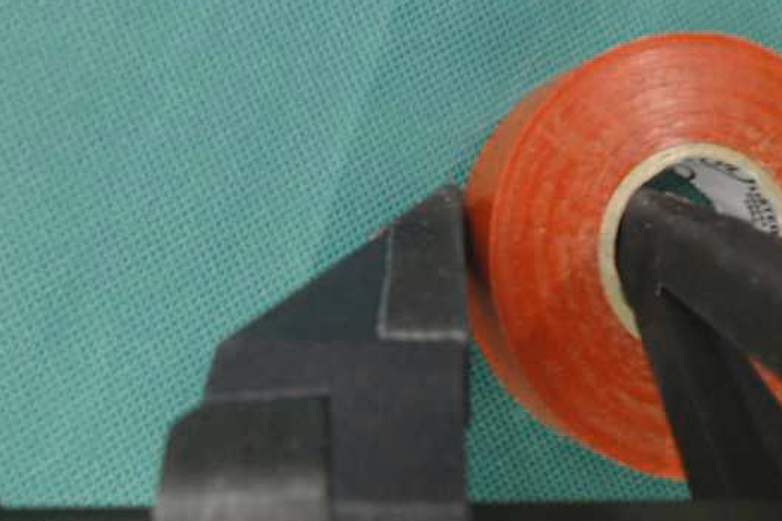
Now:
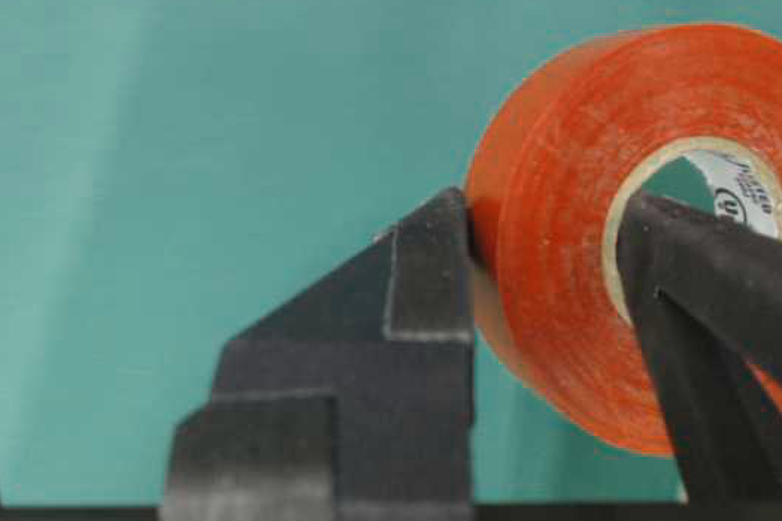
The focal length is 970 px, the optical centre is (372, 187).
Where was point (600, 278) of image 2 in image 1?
moved
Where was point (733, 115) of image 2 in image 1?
moved
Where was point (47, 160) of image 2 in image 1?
[263, 127]
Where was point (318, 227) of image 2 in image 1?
hidden
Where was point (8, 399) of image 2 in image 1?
hidden
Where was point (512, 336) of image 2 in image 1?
moved
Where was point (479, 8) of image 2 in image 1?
out of view
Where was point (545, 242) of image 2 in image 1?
moved
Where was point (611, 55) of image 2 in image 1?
moved
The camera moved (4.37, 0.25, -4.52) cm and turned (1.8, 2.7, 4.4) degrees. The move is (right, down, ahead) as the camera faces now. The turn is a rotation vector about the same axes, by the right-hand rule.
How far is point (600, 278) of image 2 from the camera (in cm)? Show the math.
Match in image 1: it moved, so can't triangulate
Depth by eye ≈ 15.4 cm
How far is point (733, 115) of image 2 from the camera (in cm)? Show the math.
Match in image 1: it moved, so can't triangulate
Depth by eye ≈ 15.6 cm
